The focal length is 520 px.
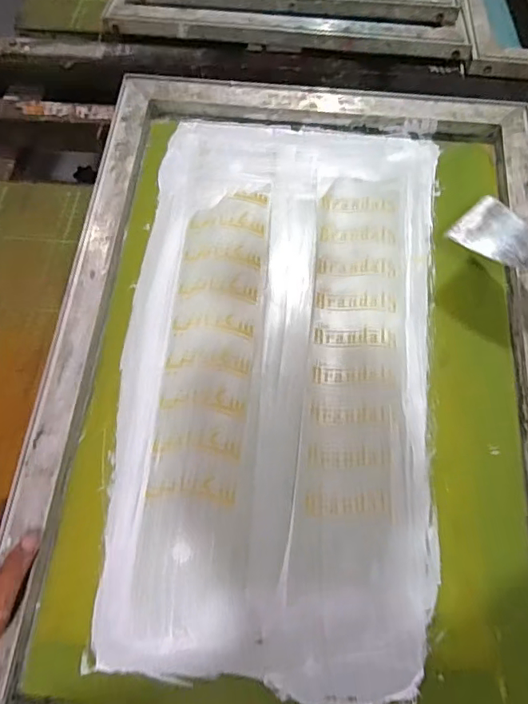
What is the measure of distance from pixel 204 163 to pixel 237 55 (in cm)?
23.1

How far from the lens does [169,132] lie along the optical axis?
0.65 metres

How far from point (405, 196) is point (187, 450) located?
390mm

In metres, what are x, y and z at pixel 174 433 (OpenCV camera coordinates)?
(-0.088, 0.080, 0.527)

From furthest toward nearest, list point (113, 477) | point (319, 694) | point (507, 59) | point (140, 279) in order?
point (507, 59) → point (140, 279) → point (113, 477) → point (319, 694)

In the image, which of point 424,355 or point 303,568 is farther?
point 424,355

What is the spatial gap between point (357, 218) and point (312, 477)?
30.3 centimetres

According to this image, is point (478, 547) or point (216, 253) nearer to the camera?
point (478, 547)

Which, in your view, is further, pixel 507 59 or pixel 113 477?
pixel 507 59

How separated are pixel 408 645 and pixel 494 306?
349 mm

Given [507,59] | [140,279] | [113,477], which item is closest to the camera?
[113,477]

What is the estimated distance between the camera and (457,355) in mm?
553

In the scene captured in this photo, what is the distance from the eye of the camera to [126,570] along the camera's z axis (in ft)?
1.59

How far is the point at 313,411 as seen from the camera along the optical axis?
53.4 cm

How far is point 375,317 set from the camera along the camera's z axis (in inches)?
22.33

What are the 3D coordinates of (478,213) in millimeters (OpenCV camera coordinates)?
(223, -145, 530)

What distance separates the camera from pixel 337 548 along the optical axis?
0.49 meters

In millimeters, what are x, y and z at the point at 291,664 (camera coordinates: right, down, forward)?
(24, 263, 460)

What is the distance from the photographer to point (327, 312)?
1.866 ft

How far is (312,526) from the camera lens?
0.50 m

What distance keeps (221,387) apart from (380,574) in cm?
23.0

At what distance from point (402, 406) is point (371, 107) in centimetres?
37.7

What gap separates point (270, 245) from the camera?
59.4 centimetres
